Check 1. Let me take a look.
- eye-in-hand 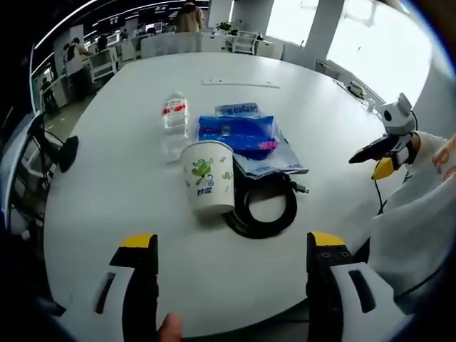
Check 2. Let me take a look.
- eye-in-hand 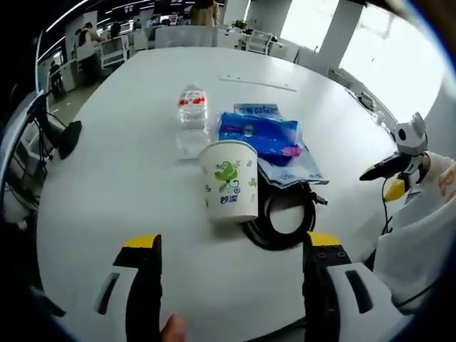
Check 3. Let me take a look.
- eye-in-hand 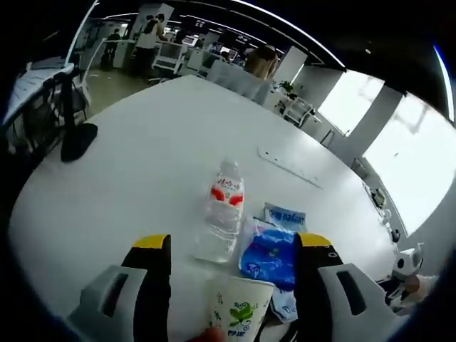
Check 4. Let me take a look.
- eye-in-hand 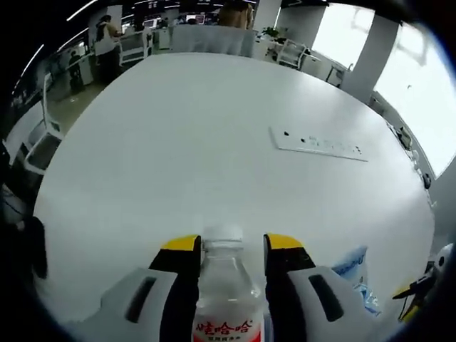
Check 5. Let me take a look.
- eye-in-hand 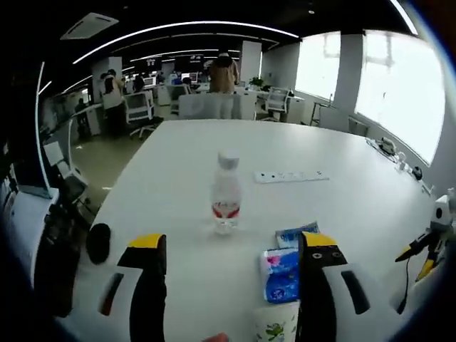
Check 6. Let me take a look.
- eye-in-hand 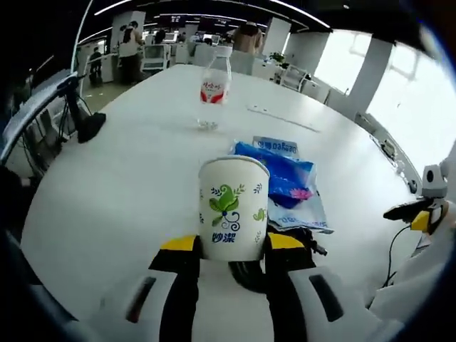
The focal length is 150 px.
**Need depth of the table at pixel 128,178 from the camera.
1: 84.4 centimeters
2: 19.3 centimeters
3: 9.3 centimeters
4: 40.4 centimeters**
2

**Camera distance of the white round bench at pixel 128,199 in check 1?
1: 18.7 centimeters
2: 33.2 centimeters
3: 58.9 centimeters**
1

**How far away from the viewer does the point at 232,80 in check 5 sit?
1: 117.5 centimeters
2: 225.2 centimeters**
2

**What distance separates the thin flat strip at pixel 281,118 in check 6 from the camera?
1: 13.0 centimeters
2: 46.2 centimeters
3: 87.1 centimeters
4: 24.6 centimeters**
2

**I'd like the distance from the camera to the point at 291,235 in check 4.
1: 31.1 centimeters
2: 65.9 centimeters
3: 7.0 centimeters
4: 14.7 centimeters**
4

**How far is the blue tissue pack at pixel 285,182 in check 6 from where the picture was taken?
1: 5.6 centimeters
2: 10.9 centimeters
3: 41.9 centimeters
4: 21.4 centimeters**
4

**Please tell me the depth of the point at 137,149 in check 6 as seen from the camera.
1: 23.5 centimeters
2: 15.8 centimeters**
1

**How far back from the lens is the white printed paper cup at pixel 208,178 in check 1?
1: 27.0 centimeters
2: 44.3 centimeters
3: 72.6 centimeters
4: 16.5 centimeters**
4

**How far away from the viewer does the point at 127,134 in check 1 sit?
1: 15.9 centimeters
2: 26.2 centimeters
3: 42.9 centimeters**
2

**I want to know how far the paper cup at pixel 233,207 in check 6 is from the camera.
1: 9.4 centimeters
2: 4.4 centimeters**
1

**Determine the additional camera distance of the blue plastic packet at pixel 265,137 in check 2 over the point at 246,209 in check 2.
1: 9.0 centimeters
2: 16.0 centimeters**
1

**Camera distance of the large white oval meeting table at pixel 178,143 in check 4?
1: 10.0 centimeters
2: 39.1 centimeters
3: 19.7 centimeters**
3

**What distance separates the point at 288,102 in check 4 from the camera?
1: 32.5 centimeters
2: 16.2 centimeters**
1

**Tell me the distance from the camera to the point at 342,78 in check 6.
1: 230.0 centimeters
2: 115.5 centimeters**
1

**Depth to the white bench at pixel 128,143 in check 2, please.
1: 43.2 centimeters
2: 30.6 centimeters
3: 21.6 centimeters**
3

